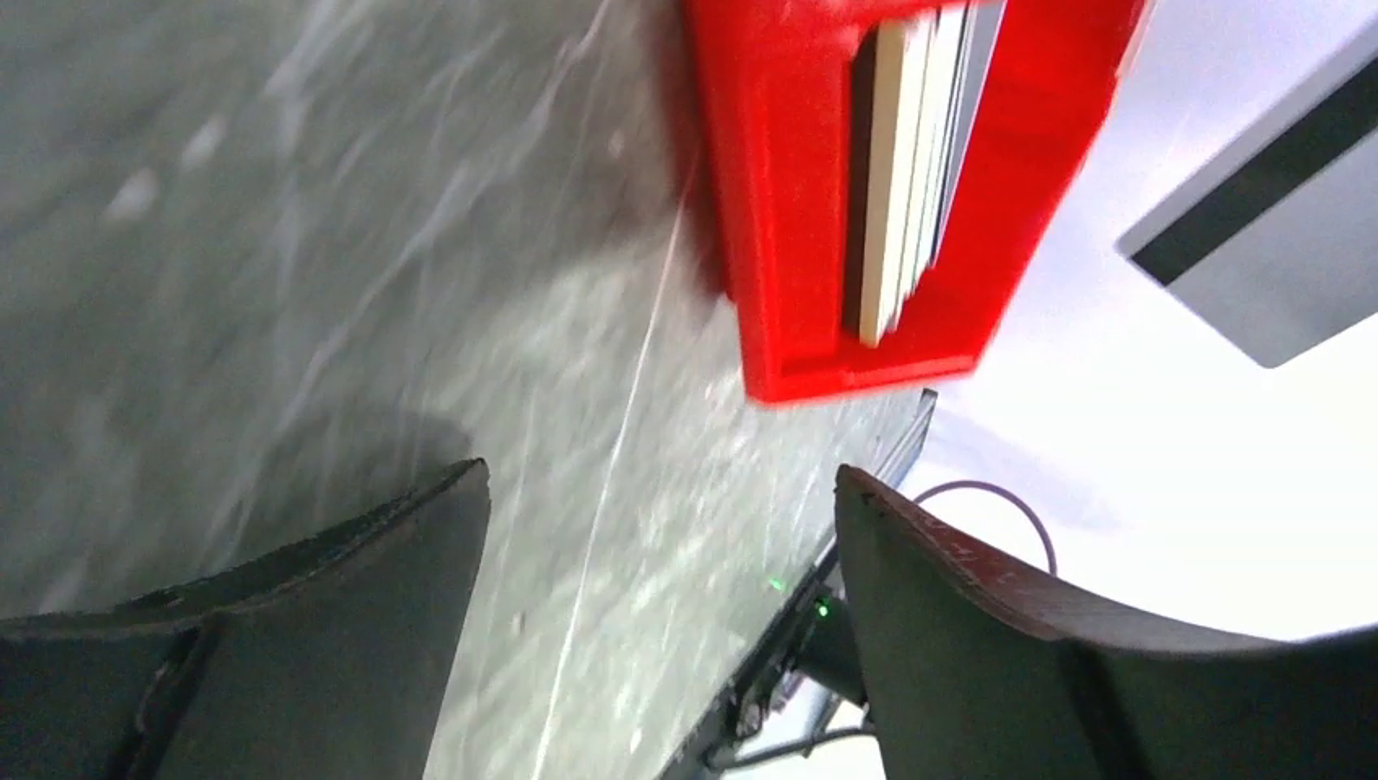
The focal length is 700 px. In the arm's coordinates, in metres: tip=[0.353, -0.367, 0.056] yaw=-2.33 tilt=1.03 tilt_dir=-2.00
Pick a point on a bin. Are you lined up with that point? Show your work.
Bin: at (764, 195)
Going straight down, the gripper lands at: (527, 417)
Offset right in the picture: about 0.044 m
Offset up in the picture: about 0.048 m
Picture right, in the arm's axes = (cos(yaw), sin(yaw)) = (cos(-2.33), sin(-2.33)) = (-0.688, -0.725)
Picture up, in the arm's axes = (-sin(yaw), cos(yaw)) = (0.725, -0.688)
Move = offset right * picture right + offset up * picture up = 0.044 * (-0.688, -0.725) + 0.048 * (0.725, -0.688) = (0.005, -0.065) m
Goal = tip + move = (0.353, -0.367) + (0.005, -0.065) = (0.358, -0.432) m
Distance to move = sqrt(0.005^2 + (-0.065)^2) = 0.065 m
Lined up (within 0.02 m)? 0.065 >= 0.02, so no
